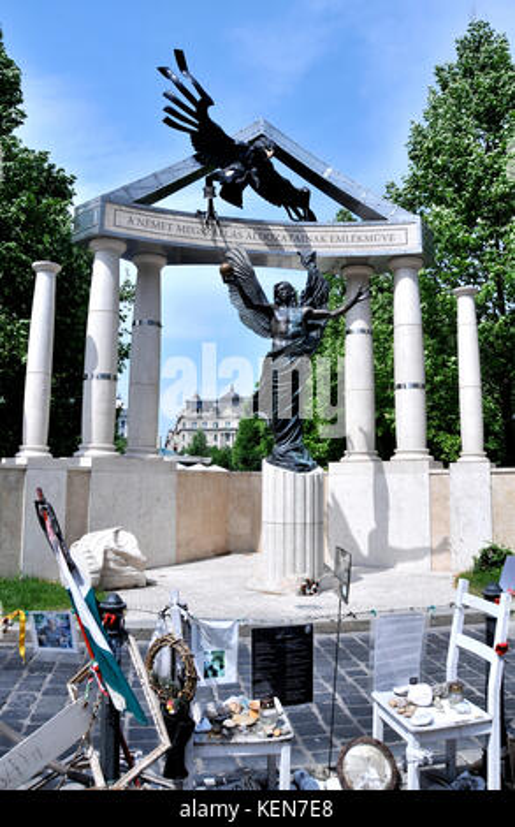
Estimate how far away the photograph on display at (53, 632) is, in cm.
392.8
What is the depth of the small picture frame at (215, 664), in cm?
358.6
